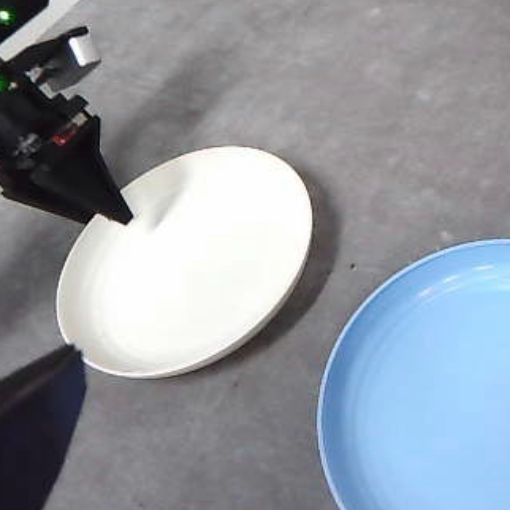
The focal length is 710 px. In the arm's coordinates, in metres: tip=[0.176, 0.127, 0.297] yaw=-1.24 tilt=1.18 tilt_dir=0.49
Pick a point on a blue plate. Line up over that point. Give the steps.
Blue plate: at (491, 403)
Where the gripper would land: below the picture
Gap right in the picture ≈ -0.012 m
Gap up in the picture ≈ 0.132 m
Picture right, in the arm's axes = (cos(yaw), sin(yaw)) = (cos(-1.24), sin(-1.24)) = (0.325, -0.946)
Picture up, in the arm's axes = (-sin(yaw), cos(yaw)) = (0.946, 0.325)
Move = gap right · picture right + gap up · picture up = -0.012 · (0.325, -0.946) + 0.132 · (0.946, 0.325) = (0.121, 0.054) m
Goal = tip + move = (0.176, 0.127) + (0.121, 0.054) = (0.297, 0.181) m
Length of the move = √(0.121² + 0.054²) = 0.133 m
Lined up already (within 0.02 m)? 0.133 ≥ 0.02, so no
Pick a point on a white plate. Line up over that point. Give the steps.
White plate: at (190, 260)
Where the gripper would land: below the picture
Gap right in the picture ≈ -0.219 m
Gap up in the picture ≈ 0.280 m
Picture right, in the arm's axes = (cos(yaw), sin(yaw)) = (cos(-1.24), sin(-1.24)) = (0.325, -0.946)
Picture up, in the arm's axes = (-sin(yaw), cos(yaw)) = (0.946, 0.325)
Move = gap right · picture right + gap up · picture up = -0.219 · (0.325, -0.946) + 0.280 · (0.946, 0.325) = (0.194, 0.298) m
Goal = tip + move = (0.176, 0.127) + (0.194, 0.298) = (0.370, 0.425) m
Length of the move = √(0.194² + 0.298²) = 0.356 m
Lined up already (within 0.02 m)? 0.356 ≥ 0.02, so no
